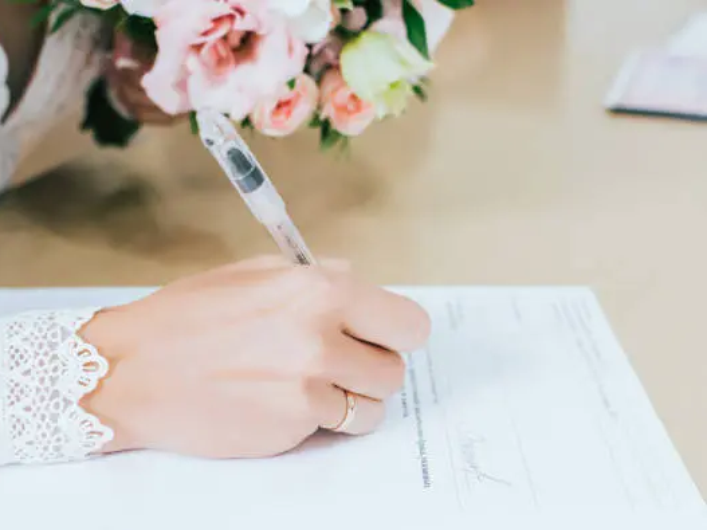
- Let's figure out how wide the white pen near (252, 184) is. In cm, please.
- 1 centimetre
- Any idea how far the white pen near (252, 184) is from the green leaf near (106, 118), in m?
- 0.23 metres
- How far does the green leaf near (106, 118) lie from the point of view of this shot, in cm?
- 71 centimetres
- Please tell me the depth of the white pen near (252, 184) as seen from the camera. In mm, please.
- 497 millimetres
